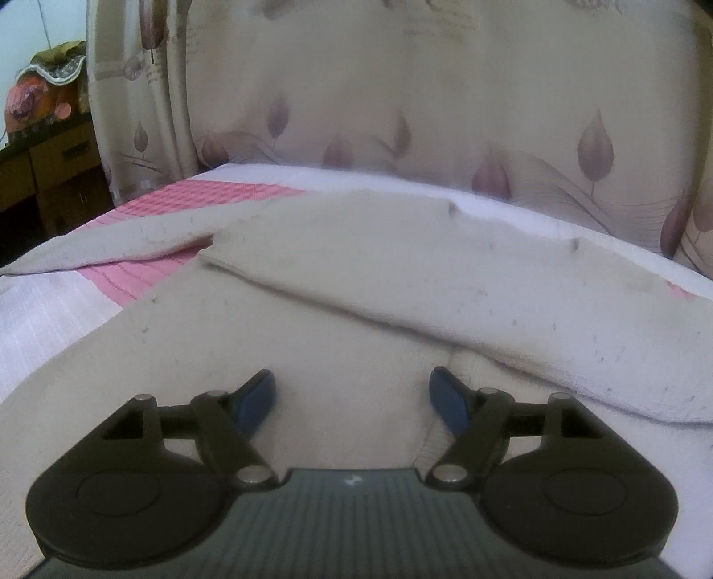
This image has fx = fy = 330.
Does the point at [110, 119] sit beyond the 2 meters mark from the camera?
No
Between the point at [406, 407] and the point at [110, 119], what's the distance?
I'd say 1.022 meters.
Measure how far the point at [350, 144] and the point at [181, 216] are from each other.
0.277 meters
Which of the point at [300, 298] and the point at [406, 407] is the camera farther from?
It would be the point at [300, 298].
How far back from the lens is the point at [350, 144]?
0.488 meters or so.
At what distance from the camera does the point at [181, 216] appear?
Roughly 0.372 meters.
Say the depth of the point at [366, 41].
Maybe 0.378 meters.
